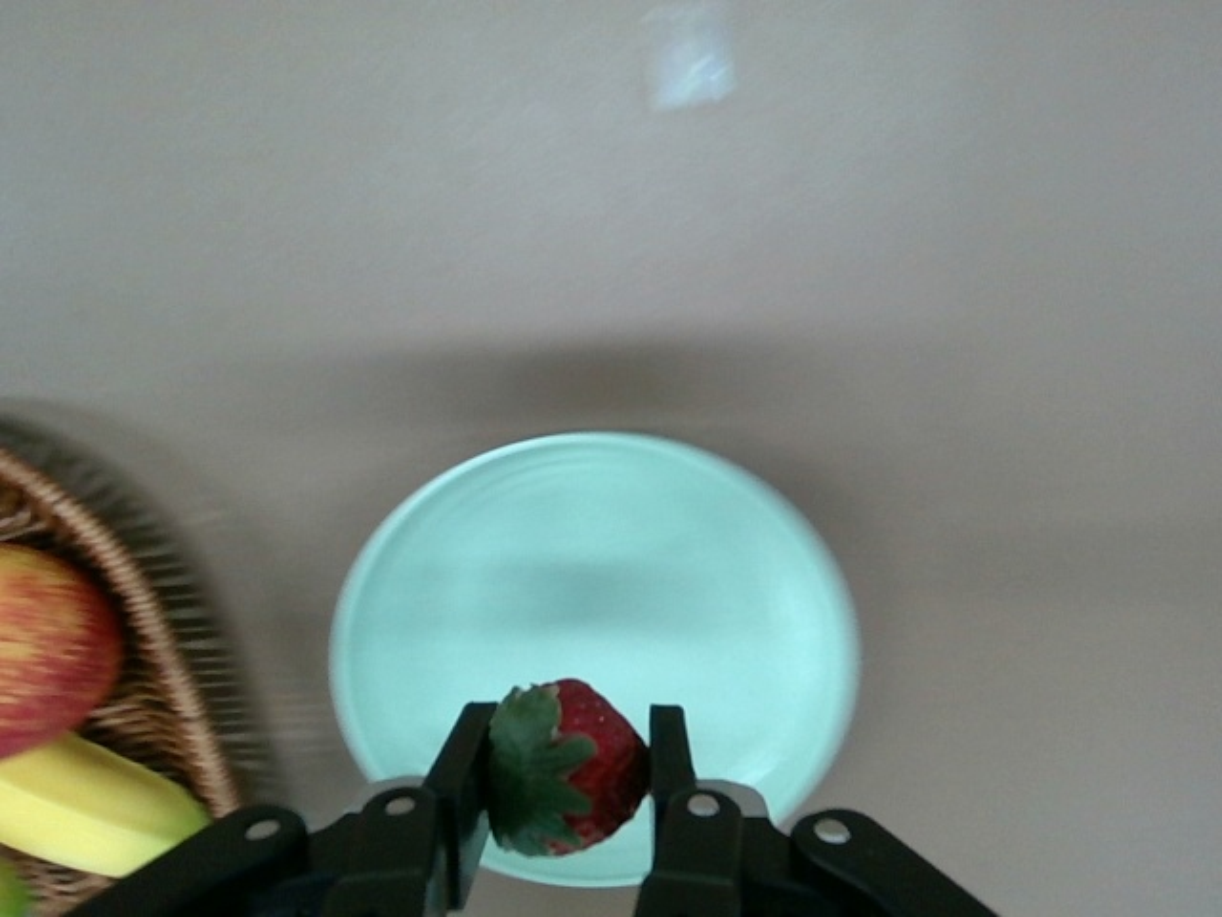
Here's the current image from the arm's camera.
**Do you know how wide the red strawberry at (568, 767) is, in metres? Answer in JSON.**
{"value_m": 0.030}

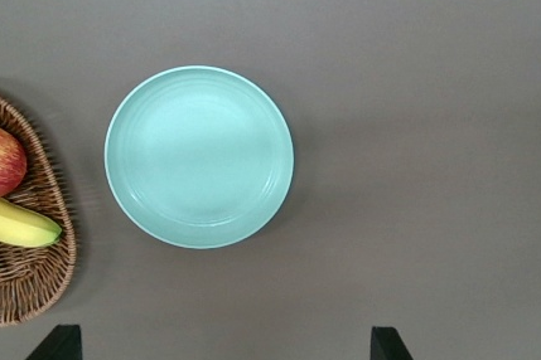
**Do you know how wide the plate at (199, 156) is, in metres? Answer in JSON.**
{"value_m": 0.198}

